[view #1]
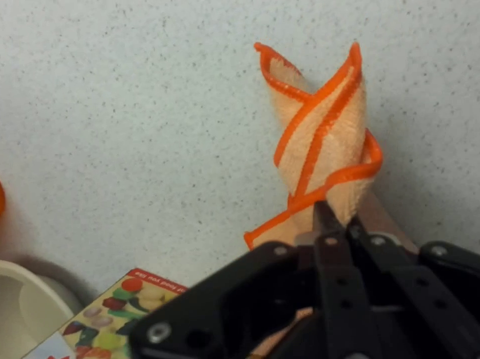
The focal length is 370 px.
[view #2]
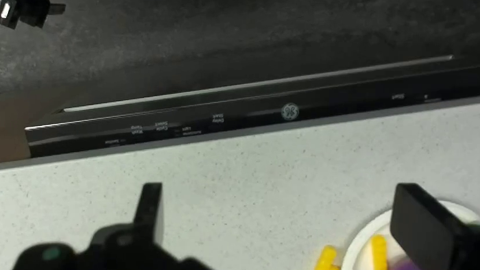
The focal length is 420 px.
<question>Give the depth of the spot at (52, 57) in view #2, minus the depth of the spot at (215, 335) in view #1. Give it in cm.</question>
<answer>115.4 cm</answer>
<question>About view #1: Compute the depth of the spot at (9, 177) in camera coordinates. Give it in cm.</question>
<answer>34.1 cm</answer>
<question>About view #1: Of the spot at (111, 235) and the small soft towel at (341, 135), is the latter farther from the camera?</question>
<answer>no</answer>
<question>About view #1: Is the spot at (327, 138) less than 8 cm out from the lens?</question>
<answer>no</answer>
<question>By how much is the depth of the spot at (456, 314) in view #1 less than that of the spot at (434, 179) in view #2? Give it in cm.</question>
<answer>40.3 cm</answer>
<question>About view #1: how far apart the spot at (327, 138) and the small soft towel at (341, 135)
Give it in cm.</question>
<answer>0.6 cm</answer>
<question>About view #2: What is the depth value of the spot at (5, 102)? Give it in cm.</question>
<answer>102.8 cm</answer>
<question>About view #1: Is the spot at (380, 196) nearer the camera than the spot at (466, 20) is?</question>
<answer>no</answer>
